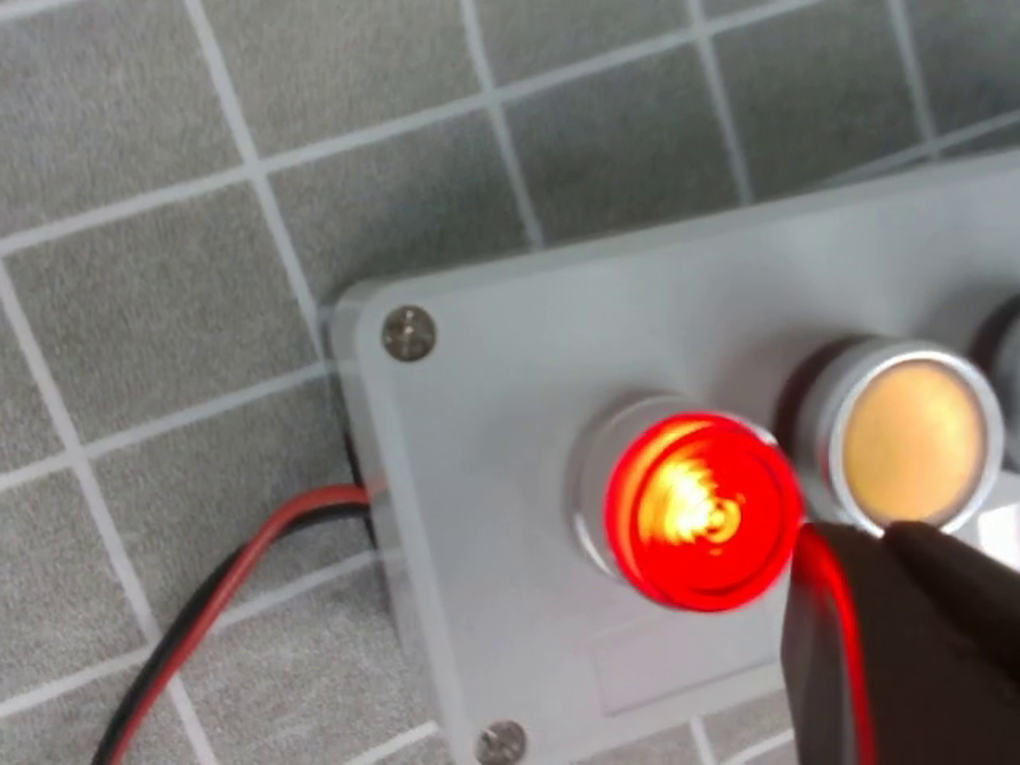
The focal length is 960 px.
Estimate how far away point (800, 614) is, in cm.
11.3
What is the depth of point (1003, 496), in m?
0.144
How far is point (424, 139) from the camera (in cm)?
18.5
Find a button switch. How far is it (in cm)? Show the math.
Position in the image: (702, 510)
Endpoints: (661, 601), (714, 414)
Size in the image = √((714 − 661)² + (601 − 414)²) = 194 px
True size ≈ 2.3 cm
Distance from the camera = focal length × true size ÷ size in the image = 960 × 2.3 ÷ 194 = 11.4 cm
